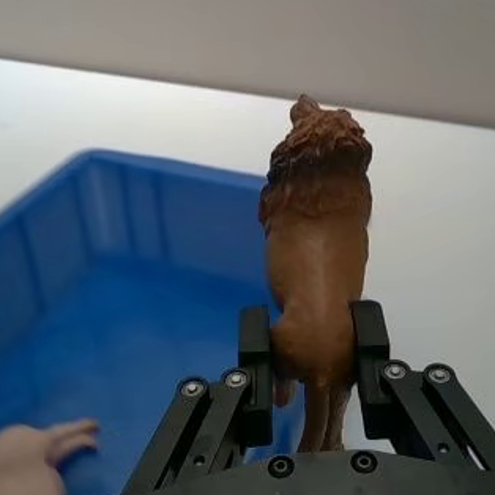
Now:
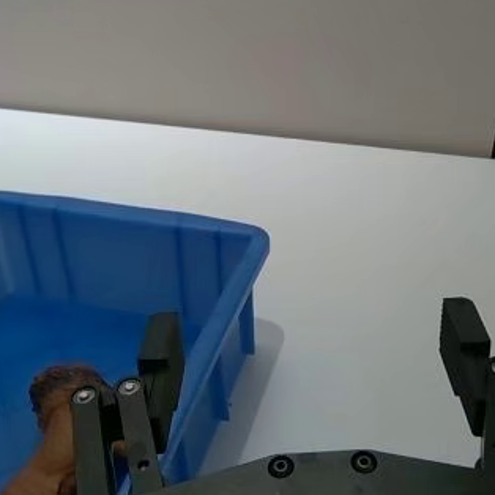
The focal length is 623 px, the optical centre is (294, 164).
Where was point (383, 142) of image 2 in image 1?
[473, 121]
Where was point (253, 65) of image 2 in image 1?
[343, 37]
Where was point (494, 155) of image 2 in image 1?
out of view
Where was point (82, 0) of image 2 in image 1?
out of view
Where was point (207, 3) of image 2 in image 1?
out of view
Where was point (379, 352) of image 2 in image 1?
[468, 332]
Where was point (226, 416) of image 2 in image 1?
hidden
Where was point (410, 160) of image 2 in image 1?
out of view
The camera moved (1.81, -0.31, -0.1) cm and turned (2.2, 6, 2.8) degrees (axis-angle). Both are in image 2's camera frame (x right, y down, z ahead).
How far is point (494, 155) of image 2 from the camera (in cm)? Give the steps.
Match in image 1: out of view, so can't triangulate
Depth ≈ 57.1 cm
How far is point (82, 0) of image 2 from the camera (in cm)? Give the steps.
Match in image 1: out of view, so can't triangulate
Depth ≈ 58.2 cm
